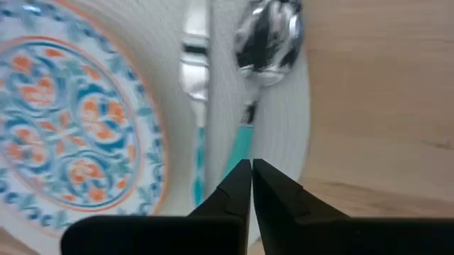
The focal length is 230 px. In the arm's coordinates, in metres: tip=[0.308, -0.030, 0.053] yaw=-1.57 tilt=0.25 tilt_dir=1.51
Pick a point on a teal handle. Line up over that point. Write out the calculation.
Teal handle: pixel (243, 140)
Spot straight below the gripper: (262, 130)
Gap right in the picture ≈ -0.011 m
Gap up in the picture ≈ -0.007 m
Picture right, in the arm's axes = (cos(yaw), sin(yaw)) = (cos(-1.57), sin(-1.57)) = (0.001, -1.000)
Picture up, in the arm's axes = (-sin(yaw), cos(yaw)) = (1.000, 0.001)
Move = gap right × picture right + gap up × picture up = -0.011 × (0.001, -1.000) + (-0.007) × (1.000, 0.001) = (-0.007, 0.011) m
Target = tip + move = (0.308, -0.030) + (-0.007, 0.011) = (0.301, -0.019) m
Length of the move = √((-0.007)² + 0.011²) = 0.013 m
Already lined up (within 0.02 m)? 0.013 < 0.02, so yes
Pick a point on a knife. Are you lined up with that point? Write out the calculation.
Knife: pixel (194, 68)
Spot straight below the gripper: (262, 130)
Gap right in the picture ≈ -0.046 m
Gap up in the picture ≈ 0.041 m
Picture right, in the arm's axes = (cos(yaw), sin(yaw)) = (cos(-1.57), sin(-1.57)) = (0.001, -1.000)
Picture up, in the arm's axes = (-sin(yaw), cos(yaw)) = (1.000, 0.001)
Move = gap right × picture right + gap up × picture up = -0.046 × (0.001, -1.000) + 0.041 × (1.000, 0.001) = (0.041, 0.046) m
Target = tip + move = (0.308, -0.030) + (0.041, 0.046) = (0.349, 0.016) m
Length of the move = √(0.041² + 0.046²) = 0.062 m
Lined up (within 0.02 m)? 0.062 ≥ 0.02, so no
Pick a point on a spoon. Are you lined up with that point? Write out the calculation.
Spoon: pixel (270, 32)
Spot straight below the gripper: (262, 130)
Gap right in the picture ≈ 0.003 m
Gap up in the picture ≈ 0.062 m
Picture right, in the arm's axes = (cos(yaw), sin(yaw)) = (cos(-1.57), sin(-1.57)) = (0.001, -1.000)
Picture up, in the arm's axes = (-sin(yaw), cos(yaw)) = (1.000, 0.001)
Move = gap right × picture right + gap up × picture up = 0.003 × (0.001, -1.000) + 0.062 × (1.000, 0.001) = (0.062, -0.003) m
Target = tip + move = (0.308, -0.030) + (0.062, -0.003) = (0.370, -0.033) m
Length of the move = √(0.062² + (-0.003)²) = 0.062 m
Lined up (within 0.02 m)? 0.062 ≥ 0.02, so no
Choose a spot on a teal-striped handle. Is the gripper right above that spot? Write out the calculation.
Teal-striped handle: pixel (199, 180)
Spot straight below the gripper: (262, 130)
Gap right in the picture ≈ -0.043 m
Gap up in the picture ≈ -0.041 m
Picture right, in the arm's axes = (cos(yaw), sin(yaw)) = (cos(-1.57), sin(-1.57)) = (0.001, -1.000)
Picture up, in the arm's axes = (-sin(yaw), cos(yaw)) = (1.000, 0.001)
Move = gap right × picture right + gap up × picture up = -0.043 × (0.001, -1.000) + (-0.041) × (1.000, 0.001) = (-0.041, 0.043) m
Target = tip + move = (0.308, -0.030) + (-0.041, 0.043) = (0.267, 0.013) m
Length of the move = √((-0.041)² + 0.043²) = 0.059 m
Lined up (within 0.02 m)? 0.059 ≥ 0.02, so no
